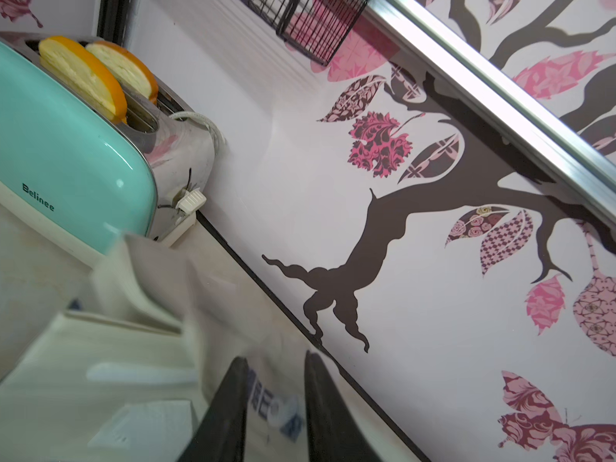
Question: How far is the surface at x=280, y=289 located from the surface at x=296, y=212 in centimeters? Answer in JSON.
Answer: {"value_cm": 16.1}

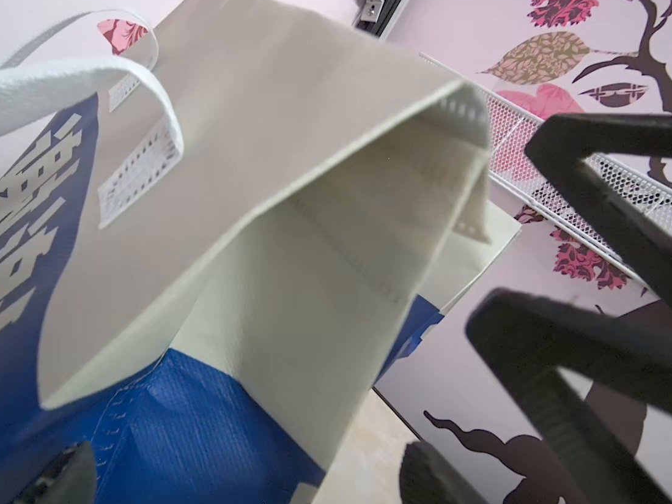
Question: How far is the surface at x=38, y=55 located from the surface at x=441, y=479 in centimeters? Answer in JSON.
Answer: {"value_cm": 44.0}

